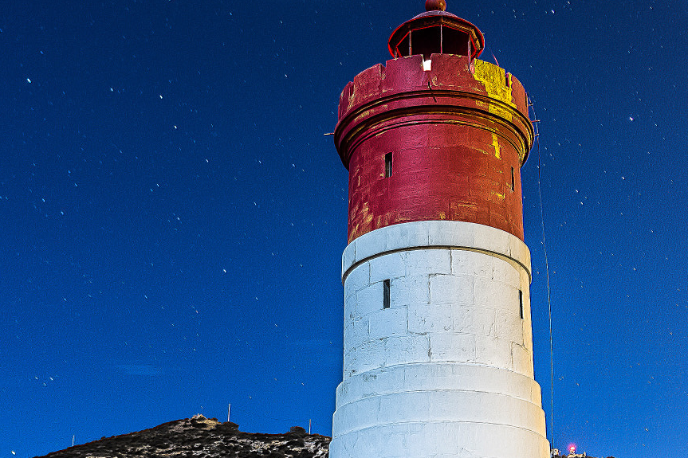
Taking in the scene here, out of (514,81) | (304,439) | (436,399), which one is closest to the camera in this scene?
(436,399)

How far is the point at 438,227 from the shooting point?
1276 cm

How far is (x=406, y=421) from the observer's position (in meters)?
11.9

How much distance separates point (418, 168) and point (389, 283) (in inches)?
73.3

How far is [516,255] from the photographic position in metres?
13.3

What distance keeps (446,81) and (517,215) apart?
246 cm

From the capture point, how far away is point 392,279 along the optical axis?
1283 cm

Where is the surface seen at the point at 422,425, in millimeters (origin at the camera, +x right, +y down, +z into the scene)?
(1124, 2769, 11793)

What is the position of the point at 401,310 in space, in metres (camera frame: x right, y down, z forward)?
(0.88, 1.21, 12.54)

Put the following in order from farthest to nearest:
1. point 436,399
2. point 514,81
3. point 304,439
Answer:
point 304,439
point 514,81
point 436,399

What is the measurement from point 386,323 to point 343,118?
151 inches

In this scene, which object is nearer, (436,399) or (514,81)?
(436,399)

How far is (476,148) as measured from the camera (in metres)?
13.4

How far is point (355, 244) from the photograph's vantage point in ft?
44.7

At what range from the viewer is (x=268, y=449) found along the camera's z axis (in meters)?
27.4

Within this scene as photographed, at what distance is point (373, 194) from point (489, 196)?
6.11ft

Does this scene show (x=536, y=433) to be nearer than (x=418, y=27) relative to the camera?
Yes

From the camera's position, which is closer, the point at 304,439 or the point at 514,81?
the point at 514,81

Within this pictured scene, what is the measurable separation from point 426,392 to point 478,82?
5036mm

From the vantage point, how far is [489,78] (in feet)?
45.2

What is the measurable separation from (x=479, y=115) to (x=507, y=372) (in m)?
4.13

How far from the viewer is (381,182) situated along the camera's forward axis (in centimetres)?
1356

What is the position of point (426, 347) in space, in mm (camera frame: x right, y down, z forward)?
(1220, 1727, 12215)
